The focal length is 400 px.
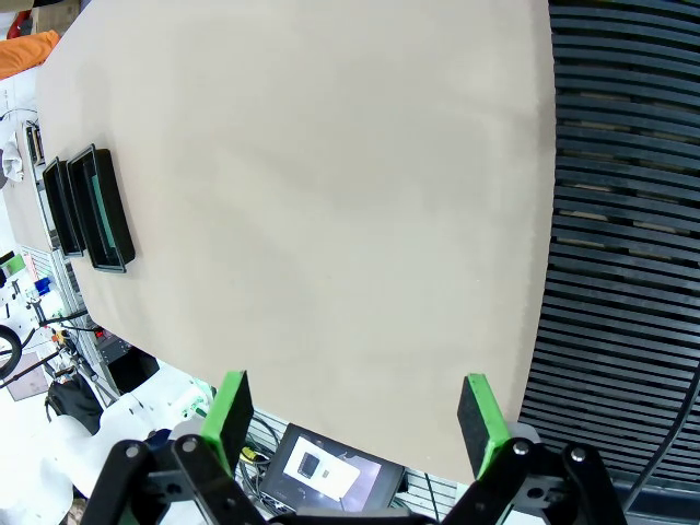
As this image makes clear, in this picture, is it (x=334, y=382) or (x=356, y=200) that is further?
(x=334, y=382)

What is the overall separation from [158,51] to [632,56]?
420mm

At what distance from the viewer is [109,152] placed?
45.7cm

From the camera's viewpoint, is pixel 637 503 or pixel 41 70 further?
pixel 41 70

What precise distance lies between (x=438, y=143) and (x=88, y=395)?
6.626 feet

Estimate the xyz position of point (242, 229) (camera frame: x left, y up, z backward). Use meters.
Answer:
(0.103, 0.041, -0.361)

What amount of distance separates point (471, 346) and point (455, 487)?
368mm

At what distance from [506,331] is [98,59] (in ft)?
1.934

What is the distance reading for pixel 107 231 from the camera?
1.668 ft

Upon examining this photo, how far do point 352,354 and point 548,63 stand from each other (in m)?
0.276

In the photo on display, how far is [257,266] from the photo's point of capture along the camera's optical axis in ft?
1.211

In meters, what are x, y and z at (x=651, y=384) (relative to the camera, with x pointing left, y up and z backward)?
(-0.188, -0.070, -0.186)

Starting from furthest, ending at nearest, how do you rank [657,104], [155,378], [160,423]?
1. [155,378]
2. [160,423]
3. [657,104]

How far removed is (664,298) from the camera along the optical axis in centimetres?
16.5

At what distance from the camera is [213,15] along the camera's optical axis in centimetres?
28.2

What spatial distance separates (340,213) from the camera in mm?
294

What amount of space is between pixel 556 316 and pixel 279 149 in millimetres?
237

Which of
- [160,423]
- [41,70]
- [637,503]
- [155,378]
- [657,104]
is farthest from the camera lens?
[155,378]

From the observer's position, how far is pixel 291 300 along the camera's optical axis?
360mm

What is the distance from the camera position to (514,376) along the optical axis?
0.867 ft

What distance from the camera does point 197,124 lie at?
341 mm

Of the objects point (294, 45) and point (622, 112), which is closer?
point (622, 112)

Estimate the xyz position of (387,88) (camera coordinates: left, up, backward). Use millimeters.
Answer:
(-24, 120, -234)
